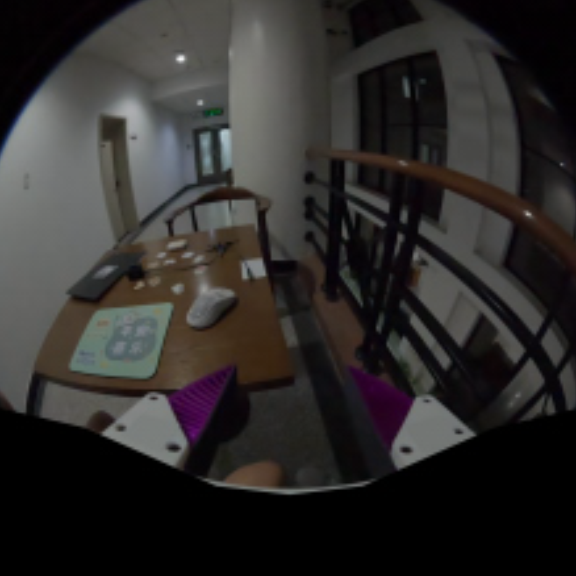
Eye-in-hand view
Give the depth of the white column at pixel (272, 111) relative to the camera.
roughly 128.1 cm
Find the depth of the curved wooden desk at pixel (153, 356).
roughly 36.1 cm
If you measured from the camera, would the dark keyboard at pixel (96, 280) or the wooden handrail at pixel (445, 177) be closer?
the wooden handrail
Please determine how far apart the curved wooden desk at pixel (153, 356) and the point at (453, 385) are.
roughly 73.2 cm
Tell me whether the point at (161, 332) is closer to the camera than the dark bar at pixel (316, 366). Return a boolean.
true
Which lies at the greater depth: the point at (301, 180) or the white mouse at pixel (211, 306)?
the point at (301, 180)
